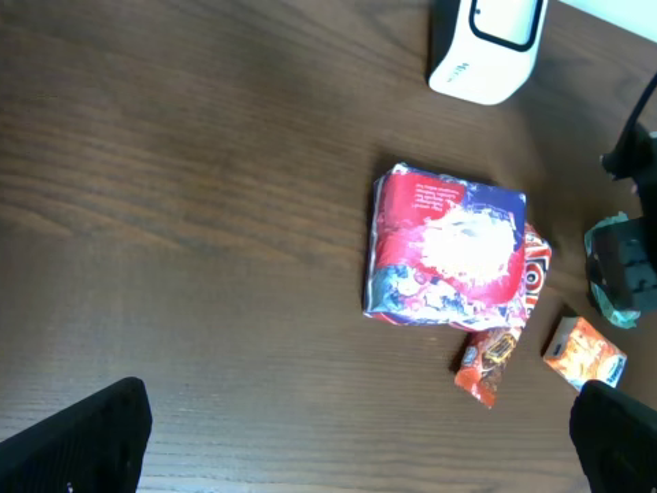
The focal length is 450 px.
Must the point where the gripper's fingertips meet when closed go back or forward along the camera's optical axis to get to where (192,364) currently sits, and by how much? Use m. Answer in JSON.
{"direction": "forward", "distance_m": 0.234}

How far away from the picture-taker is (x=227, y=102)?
14.37 inches

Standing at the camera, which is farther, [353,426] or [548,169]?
[548,169]

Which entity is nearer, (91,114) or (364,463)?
(91,114)

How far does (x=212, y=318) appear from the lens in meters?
0.338

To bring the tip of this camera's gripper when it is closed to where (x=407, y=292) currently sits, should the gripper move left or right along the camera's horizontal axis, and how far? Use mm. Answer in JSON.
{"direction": "right", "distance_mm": 53}

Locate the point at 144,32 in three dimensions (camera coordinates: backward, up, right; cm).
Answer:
(-35.3, 16.6, -14.2)

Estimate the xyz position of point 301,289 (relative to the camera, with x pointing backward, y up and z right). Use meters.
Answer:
(-0.362, -0.035, -0.021)

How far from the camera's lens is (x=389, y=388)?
373 mm

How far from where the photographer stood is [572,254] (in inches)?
17.92

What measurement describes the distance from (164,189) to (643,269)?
1.163 feet

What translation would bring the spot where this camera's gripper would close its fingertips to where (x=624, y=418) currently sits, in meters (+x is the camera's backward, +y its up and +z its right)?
(0.021, 0.004, 0.046)

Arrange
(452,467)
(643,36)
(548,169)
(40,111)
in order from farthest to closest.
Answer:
1. (643,36)
2. (548,169)
3. (452,467)
4. (40,111)

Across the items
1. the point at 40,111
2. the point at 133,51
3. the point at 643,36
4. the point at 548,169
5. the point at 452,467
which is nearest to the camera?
the point at 40,111

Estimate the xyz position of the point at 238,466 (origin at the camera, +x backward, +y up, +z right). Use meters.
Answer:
(-0.329, -0.161, -0.065)

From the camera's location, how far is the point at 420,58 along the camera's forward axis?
429mm

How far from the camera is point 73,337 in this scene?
1.015ft

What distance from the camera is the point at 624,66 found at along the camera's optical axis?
1.716 feet

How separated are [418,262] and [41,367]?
26.5 cm

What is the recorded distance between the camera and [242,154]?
0.363 m

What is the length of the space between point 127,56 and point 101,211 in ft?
0.398

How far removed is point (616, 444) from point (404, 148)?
357mm

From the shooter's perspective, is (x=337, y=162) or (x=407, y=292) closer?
(x=407, y=292)

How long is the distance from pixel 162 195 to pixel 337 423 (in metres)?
0.223

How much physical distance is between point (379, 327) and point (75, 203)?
9.77 inches

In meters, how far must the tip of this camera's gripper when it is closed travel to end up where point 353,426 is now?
0.287

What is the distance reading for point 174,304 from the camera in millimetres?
332
